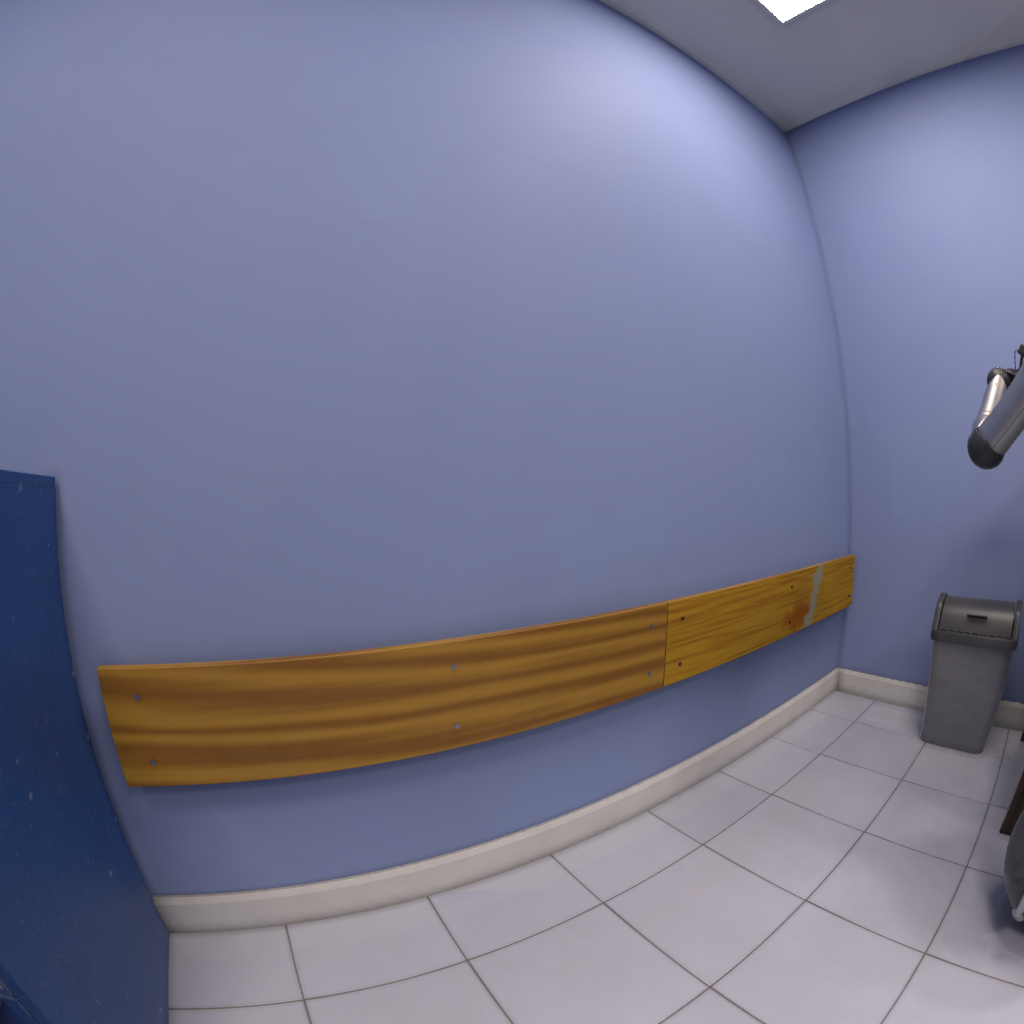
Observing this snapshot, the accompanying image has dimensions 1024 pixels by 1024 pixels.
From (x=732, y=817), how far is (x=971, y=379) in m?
1.64

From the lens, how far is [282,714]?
0.62 meters

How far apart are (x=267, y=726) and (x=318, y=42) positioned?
4.332ft

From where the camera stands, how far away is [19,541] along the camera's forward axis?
0.37 meters

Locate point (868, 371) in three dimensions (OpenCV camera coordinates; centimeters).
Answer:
(140.9, -55.5, 149.2)

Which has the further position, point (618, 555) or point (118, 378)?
point (618, 555)

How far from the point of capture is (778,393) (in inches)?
51.95

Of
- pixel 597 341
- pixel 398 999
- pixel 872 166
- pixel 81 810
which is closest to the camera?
pixel 81 810

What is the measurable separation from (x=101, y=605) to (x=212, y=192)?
0.69 meters

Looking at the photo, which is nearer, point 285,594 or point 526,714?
point 285,594

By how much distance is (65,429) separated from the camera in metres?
0.49

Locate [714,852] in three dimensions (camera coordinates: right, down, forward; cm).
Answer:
(46.7, 78.5, 85.3)

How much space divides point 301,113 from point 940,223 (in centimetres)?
209.8

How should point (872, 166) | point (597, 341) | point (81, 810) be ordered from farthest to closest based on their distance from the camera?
point (872, 166) → point (597, 341) → point (81, 810)

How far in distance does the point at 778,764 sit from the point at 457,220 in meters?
1.66

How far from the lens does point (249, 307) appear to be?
63.2cm

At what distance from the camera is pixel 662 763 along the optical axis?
1095mm

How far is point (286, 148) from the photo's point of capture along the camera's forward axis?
628 mm

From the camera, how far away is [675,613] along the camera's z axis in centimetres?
101.7

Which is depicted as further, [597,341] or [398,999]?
[597,341]

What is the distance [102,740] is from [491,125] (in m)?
1.39

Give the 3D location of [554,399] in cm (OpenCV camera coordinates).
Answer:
(8.1, -21.5, 90.6)

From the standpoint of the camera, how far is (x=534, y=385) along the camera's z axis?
88.4 centimetres
